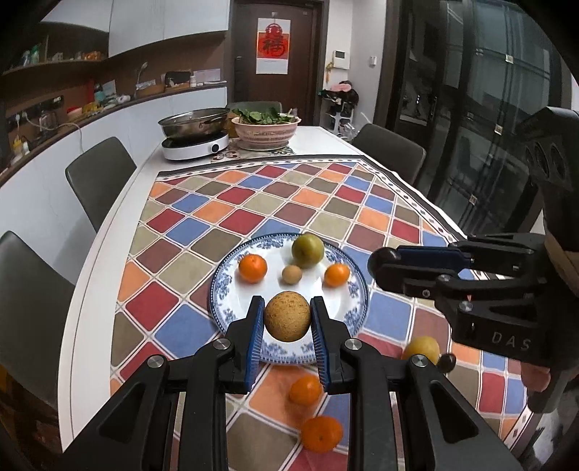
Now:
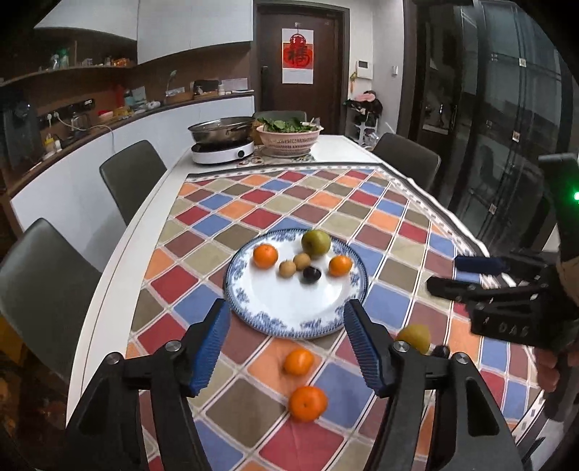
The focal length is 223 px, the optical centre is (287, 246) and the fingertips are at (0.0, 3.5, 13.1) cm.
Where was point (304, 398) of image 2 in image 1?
[320, 429]
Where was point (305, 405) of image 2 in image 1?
[321, 436]
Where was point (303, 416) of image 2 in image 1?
[320, 448]
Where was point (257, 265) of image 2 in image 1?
[244, 279]
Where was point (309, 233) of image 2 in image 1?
[300, 238]
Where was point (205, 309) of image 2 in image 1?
[189, 336]
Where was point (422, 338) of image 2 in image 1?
[433, 352]
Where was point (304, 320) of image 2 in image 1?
[305, 343]
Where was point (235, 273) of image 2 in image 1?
[220, 291]
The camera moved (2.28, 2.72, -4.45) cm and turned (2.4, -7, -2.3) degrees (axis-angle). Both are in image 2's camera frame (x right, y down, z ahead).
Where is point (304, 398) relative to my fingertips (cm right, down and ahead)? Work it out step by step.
Match in image 1: (320, 429)
Lens distortion: too large to triangulate
Estimated depth ≈ 18.1 cm
Right of the camera ≈ 1.7 cm
Down from the camera ≈ 14.9 cm
From the fingertips = (right, down, depth) - fingertips = (1.7, 14.9, 18.1) - (0.0, 3.5, 13.1) = (1.7, 11.4, 5.0) cm
If I closed now, would that point be between the fingertips? no
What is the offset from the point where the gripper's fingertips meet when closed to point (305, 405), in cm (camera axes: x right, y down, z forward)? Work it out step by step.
Match in image 1: (321, 436)
Lens distortion: too large to triangulate
Estimated depth ≈ 17.7 cm
Right of the camera ≈ 1.8 cm
Down from the camera ≈ 15.5 cm
From the fingertips = (right, down, depth) - fingertips = (1.8, 15.5, 17.7) - (0.0, 3.5, 13.1) = (1.8, 12.0, 4.6) cm
If I closed now, would that point be between the fingertips? no
